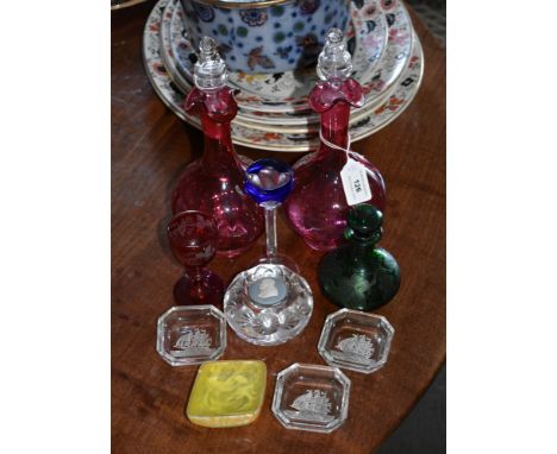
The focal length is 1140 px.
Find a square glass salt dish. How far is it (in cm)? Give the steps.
Position in the image: (227, 393)
Edges: (187, 416), (266, 372)
Span in the image = sqrt((266 - 187)^2 + (416 - 372)^2) = 90 px
True span: about 9.6 cm
Distance from the camera = focal length * true span / span in the image = 1140 * 9.6 / 90 = 121.6 cm
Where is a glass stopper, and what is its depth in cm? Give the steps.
Position in the image: (210, 67)
Edges: (207, 37), (211, 88)
Span in the image = sqrt((211 - 207)^2 + (88 - 37)^2) = 51 px
True span: about 5.6 cm
Distance from the camera = focal length * true span / span in the image = 1140 * 5.6 / 51 = 125.2 cm
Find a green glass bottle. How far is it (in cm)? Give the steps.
Position in the image: (360, 264)
Edges: (356, 309), (365, 205)
Span in the image = sqrt((365 - 356)^2 + (309 - 205)^2) = 104 px
True span: about 11.8 cm
Distance from the camera = focal length * true span / span in the image = 1140 * 11.8 / 104 = 129.3 cm
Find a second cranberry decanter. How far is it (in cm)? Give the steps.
Position in the image: (333, 157)
Edges: (326, 250), (340, 31)
Span in the image = sqrt((340 - 326)^2 + (250 - 31)^2) = 219 px
True span: about 25.5 cm
Distance from the camera = focal length * true span / span in the image = 1140 * 25.5 / 219 = 132.7 cm
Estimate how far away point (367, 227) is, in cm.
123.6
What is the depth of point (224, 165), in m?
1.318
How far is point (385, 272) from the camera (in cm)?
128.4
